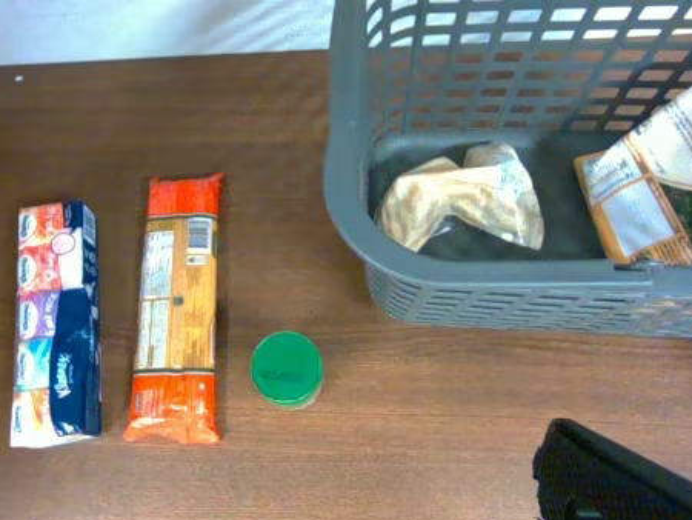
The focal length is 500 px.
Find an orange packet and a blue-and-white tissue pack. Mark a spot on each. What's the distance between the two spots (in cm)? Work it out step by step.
Orange packet: at (176, 308), depth ≈ 54.2 cm
Blue-and-white tissue pack: at (57, 323), depth ≈ 52.3 cm
Offset across the image ≈ 12.2 cm
Depth offset = 54.2 - 52.3 = 1.9 cm
Straight-line distance = sqrt(offset across the image^2 + depth offset^2) = sqrt(12.2^2 + 1.9^2) = 12.3 cm
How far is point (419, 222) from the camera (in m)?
0.491
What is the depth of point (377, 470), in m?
0.496
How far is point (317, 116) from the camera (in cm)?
64.5
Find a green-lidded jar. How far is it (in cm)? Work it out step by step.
Pixel: (286, 371)
Edge pixels: (287, 331), (287, 406)
Size in the image = 406 - 331 = 75 px
Actual size ≈ 6.8 cm
Distance from the camera = focal length * actual size / size in the image = 500 * 6.8 / 75 = 45.3 cm
